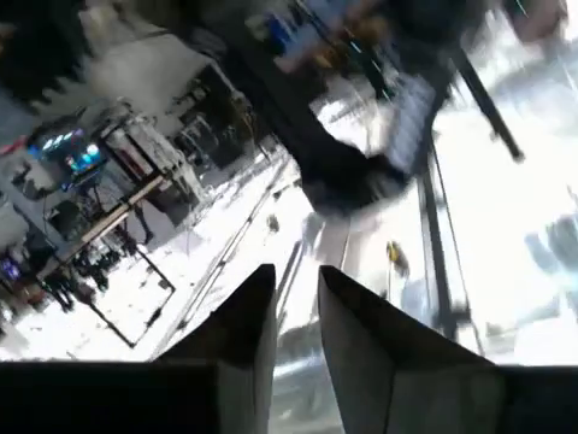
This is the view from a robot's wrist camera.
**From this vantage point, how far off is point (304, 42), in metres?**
roughly 1.792 m

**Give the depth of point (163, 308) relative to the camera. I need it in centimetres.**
roughly 371.2 cm

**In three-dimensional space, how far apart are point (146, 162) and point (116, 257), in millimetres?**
roughly 1094 mm

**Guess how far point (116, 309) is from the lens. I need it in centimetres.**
roughly 345.0 cm

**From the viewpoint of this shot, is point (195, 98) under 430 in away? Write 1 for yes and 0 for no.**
1

